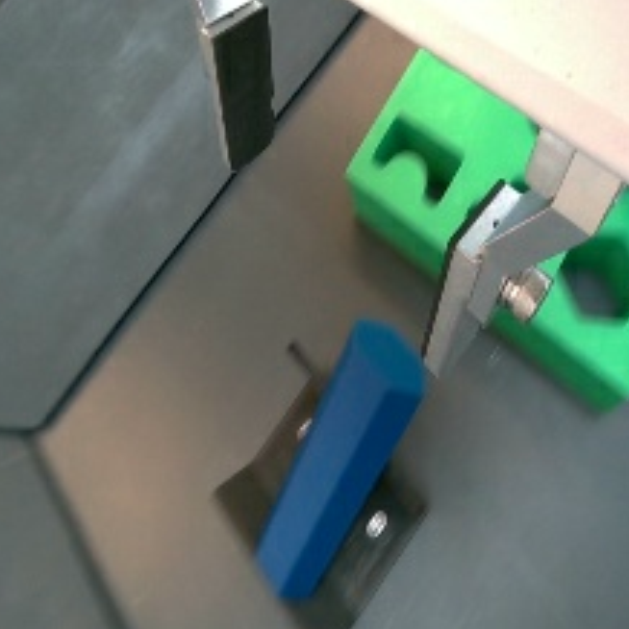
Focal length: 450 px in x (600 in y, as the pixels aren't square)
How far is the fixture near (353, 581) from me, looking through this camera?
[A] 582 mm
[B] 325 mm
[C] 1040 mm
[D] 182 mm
[B]
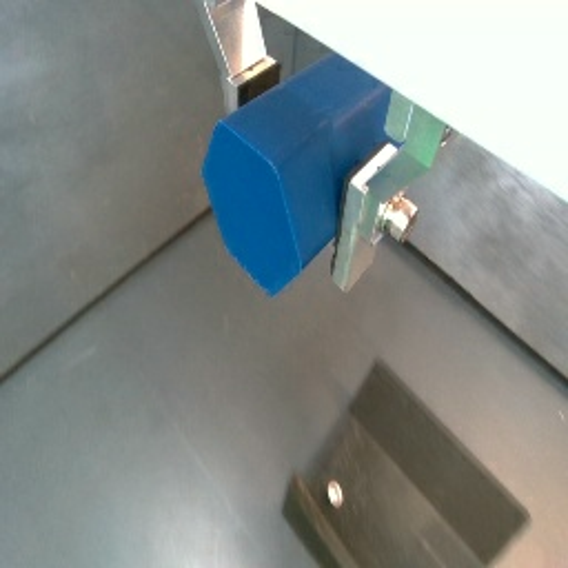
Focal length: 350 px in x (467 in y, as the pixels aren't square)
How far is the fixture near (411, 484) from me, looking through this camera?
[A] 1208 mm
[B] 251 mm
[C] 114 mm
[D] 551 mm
[B]
